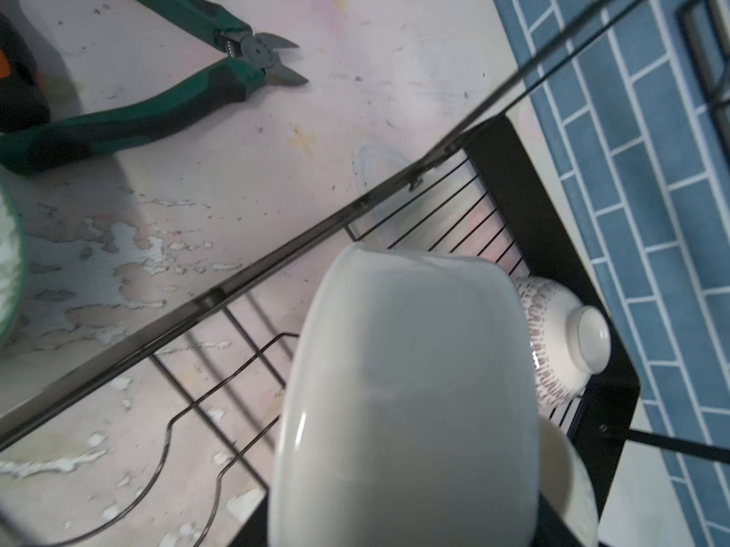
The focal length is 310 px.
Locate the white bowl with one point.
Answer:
(405, 402)

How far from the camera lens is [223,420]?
0.612ft

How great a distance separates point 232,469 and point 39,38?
24.3 cm

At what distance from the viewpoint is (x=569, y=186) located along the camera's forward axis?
422 mm

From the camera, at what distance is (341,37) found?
10.98 inches

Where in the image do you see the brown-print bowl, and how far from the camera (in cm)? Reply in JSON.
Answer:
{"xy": [562, 341], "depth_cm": 22.6}

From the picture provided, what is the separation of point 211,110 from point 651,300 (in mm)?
526

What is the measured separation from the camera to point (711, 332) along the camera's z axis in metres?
0.33

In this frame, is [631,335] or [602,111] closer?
[602,111]

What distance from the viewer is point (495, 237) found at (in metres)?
0.30

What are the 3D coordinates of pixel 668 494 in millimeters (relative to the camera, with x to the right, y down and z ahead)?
(432, 294, 383)

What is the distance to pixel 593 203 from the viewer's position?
0.40 metres

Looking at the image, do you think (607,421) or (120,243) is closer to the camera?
(120,243)

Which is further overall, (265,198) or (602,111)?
(602,111)

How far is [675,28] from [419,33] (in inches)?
10.33

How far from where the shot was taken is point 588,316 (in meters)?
0.22

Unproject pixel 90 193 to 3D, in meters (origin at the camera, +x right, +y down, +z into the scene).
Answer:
(-0.145, -0.040, 0.183)

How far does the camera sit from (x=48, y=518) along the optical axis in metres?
0.15

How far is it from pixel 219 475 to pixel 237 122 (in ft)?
0.68
